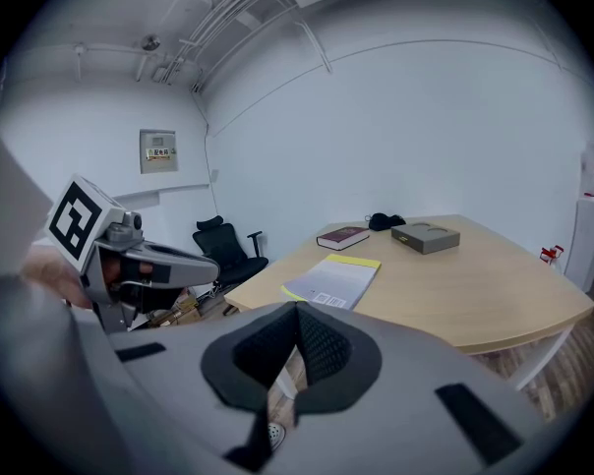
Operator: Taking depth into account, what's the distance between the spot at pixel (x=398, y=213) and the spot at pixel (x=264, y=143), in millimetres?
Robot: Estimated: 1337 mm.
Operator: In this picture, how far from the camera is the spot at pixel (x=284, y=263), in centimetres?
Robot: Roughly 60.6 cm.
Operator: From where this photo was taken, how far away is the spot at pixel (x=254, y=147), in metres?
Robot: It's 1.335 m away.
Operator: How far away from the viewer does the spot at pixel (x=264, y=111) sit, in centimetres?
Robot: 116.4 cm or so.
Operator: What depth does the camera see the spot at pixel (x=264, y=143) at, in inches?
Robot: 50.1 in from the camera.
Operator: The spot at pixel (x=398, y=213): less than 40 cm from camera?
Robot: No.
